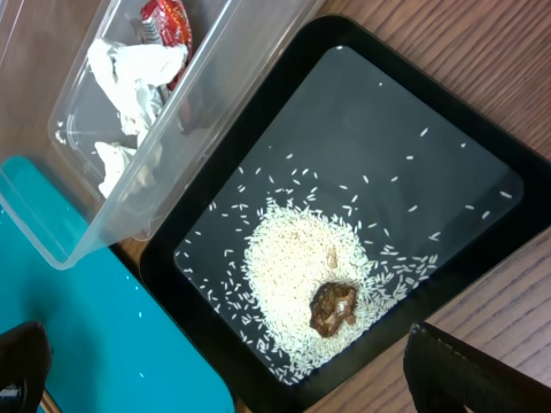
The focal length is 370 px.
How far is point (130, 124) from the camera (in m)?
0.351
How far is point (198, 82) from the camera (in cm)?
23.4
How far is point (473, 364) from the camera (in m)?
0.070
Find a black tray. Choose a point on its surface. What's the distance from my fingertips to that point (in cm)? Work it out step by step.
Where the fingertips would meet: at (224, 341), depth ≈ 9.5 cm
Black tray: at (474, 150), depth ≈ 24.3 cm
Ahead = object depth − fingertip depth = 24.3 − 9.5 = 14.8 cm
Right of the fingertips ≈ 16.5 cm
Down from the fingertips ≈ -7.1 cm
Total distance = √(ahead² + right² + down²) = √(14.8² + 16.5² + (-7.1)²) = 23.3 cm
